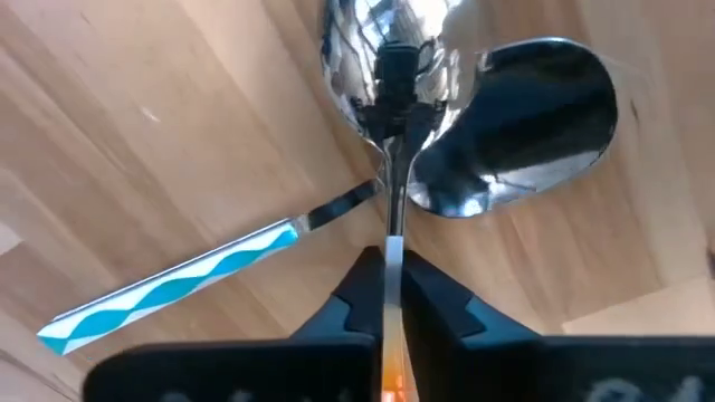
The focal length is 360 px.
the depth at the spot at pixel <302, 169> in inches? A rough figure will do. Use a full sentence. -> The spot at pixel <302, 169> has a depth from the camera of 4 in.
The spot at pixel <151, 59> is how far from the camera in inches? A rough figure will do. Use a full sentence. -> Seen from the camera, the spot at pixel <151, 59> lies at a depth of 3 in.
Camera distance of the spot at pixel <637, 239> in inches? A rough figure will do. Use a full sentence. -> Relative to the camera, the spot at pixel <637, 239> sits at a depth of 4 in.
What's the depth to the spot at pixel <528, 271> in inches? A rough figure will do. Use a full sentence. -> From where the picture was taken, the spot at pixel <528, 271> is about 4 in away.
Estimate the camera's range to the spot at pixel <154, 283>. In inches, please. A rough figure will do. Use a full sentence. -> The camera depth at the spot at pixel <154, 283> is 4 in.
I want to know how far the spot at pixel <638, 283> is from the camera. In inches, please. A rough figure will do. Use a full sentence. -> Seen from the camera, the spot at pixel <638, 283> lies at a depth of 4 in.
